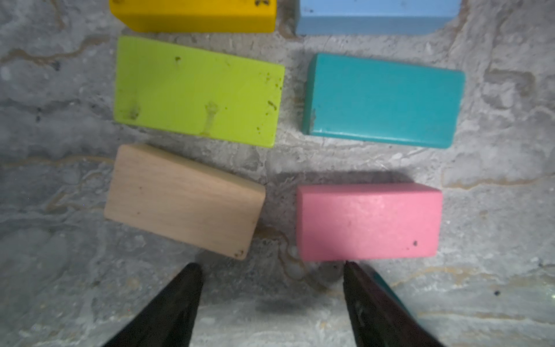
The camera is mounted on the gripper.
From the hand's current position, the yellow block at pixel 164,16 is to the left.
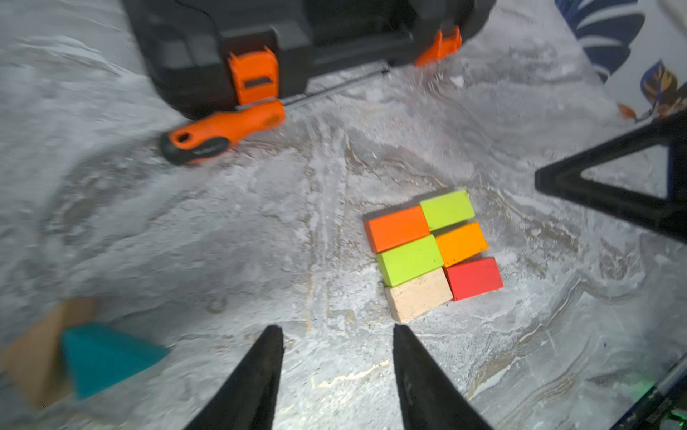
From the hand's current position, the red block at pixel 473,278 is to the right.
